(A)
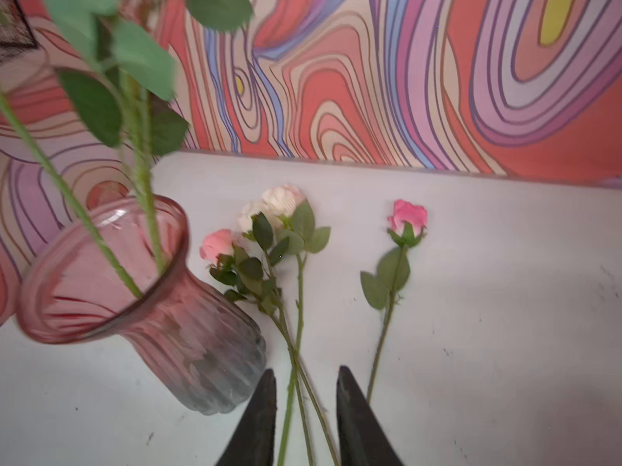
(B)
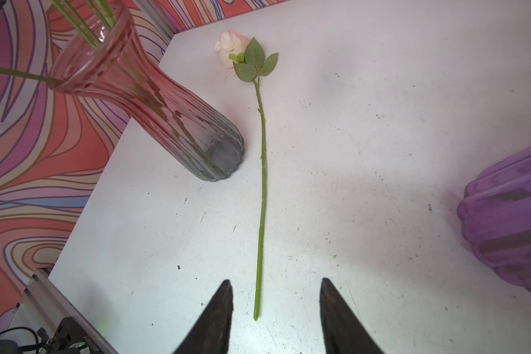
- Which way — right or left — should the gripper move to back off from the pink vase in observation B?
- right
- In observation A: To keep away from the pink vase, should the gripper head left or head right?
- right
